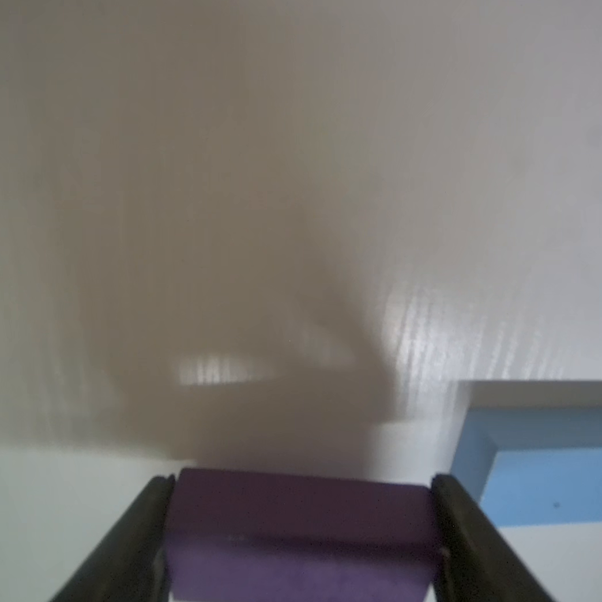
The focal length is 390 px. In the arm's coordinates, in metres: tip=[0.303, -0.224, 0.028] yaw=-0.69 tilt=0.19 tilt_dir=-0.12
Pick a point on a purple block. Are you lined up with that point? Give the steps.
Purple block: pixel (271, 539)
Going straight down, the gripper lands at: (303, 495)
Offset right in the image: about -0.009 m
Offset up in the image: about 0.005 m (measured parallel to the ground, though from here the point appears below the landing spot)
Image right, in the arm's axes = (cos(yaw), sin(yaw)) = (cos(-0.69), sin(-0.69)) = (0.771, -0.637)
Image up, in the arm's axes = (-sin(yaw), cos(yaw)) = (0.637, 0.771)
Move = offset right * image right + offset up * image up = -0.009 * (0.771, -0.637) + 0.005 * (0.637, 0.771) = (-0.004, 0.010) m
Goal = tip + move = (0.303, -0.224) + (-0.004, 0.010) = (0.299, -0.214) m
Distance to move = sqrt((-0.004)^2 + 0.010^2) = 0.011 m
Lined up (within 0.02 m)? 0.011 < 0.02, so yes
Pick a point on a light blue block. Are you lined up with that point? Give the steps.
Light blue block: pixel (544, 464)
Going straight down, the gripper lands at: (303, 495)
Offset right in the image: about 0.062 m
Offset up in the image: about 0.003 m
Image right, in the arm's axes = (cos(yaw), sin(yaw)) = (cos(-0.69), sin(-0.69)) = (0.771, -0.637)
Image up, in the arm's axes = (-sin(yaw), cos(yaw)) = (0.637, 0.771)
Move = offset right * image right + offset up * image up = 0.062 * (0.771, -0.637) + 0.003 * (0.637, 0.771) = (0.050, -0.037) m
Goal = tip + move = (0.303, -0.224) + (0.050, -0.037) = (0.353, -0.261) m
Distance to move = sqrt(0.050^2 + (-0.037)^2) = 0.062 m
Lined up (within 0.02 m)? 0.062 >= 0.02, so no
